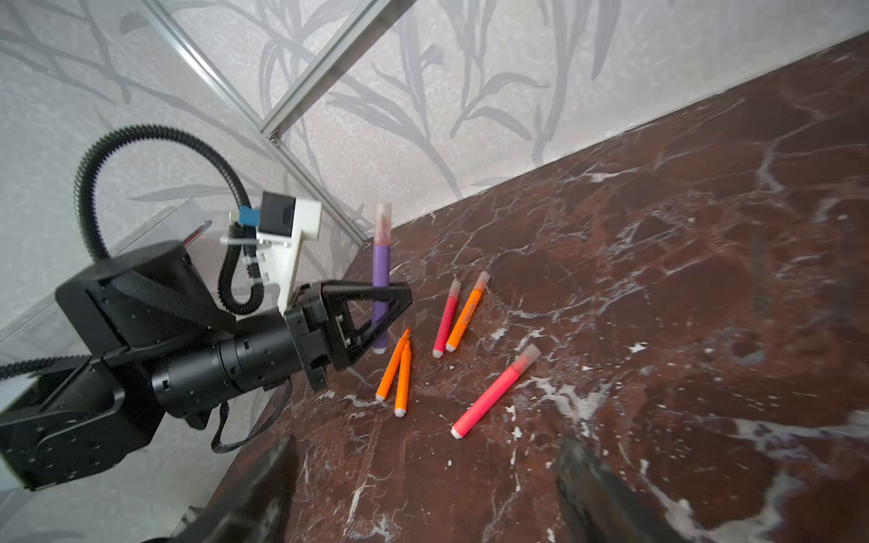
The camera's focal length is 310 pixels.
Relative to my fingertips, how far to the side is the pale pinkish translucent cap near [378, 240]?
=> 37 mm left
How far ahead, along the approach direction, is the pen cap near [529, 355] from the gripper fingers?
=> about 212 mm
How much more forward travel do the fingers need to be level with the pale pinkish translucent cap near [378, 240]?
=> about 200 mm
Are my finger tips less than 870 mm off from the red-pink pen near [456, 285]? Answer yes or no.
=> yes
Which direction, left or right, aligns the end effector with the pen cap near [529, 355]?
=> right
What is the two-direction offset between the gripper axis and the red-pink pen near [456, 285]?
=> 62 mm right, then 164 mm down
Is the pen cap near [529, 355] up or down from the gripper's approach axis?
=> down
